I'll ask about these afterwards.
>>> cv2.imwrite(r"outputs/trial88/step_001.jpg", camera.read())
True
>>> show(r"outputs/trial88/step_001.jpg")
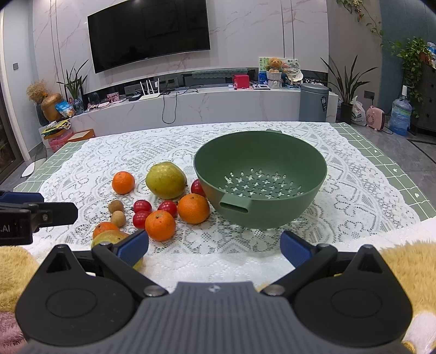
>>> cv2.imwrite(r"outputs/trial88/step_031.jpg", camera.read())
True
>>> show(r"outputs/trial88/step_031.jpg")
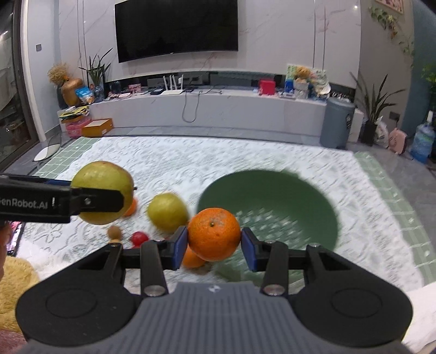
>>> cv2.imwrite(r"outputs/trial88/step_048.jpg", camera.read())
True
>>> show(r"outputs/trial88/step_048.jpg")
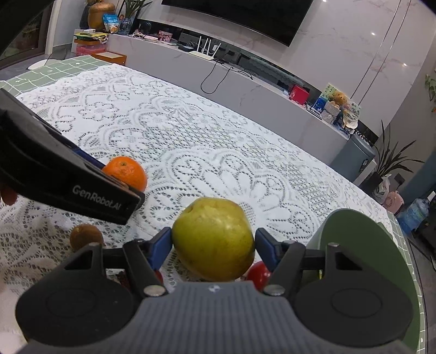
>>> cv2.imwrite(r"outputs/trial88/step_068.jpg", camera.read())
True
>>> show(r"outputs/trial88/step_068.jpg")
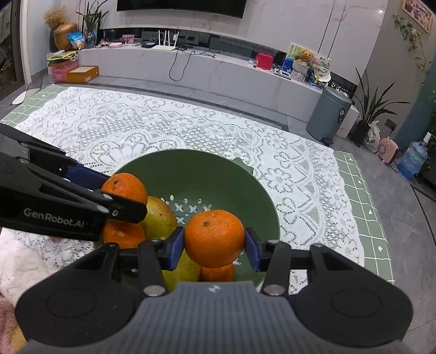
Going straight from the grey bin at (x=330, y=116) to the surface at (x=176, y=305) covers 1.60 m.
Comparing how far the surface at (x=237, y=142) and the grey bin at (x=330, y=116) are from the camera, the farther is the grey bin at (x=330, y=116).
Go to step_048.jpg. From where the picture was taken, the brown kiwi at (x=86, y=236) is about 0.13 m away.
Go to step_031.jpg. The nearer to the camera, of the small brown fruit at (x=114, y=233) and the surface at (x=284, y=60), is the small brown fruit at (x=114, y=233).
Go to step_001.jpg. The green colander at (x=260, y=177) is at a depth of 0.39 m.
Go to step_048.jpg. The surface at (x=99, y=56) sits 1.40 m from the camera.
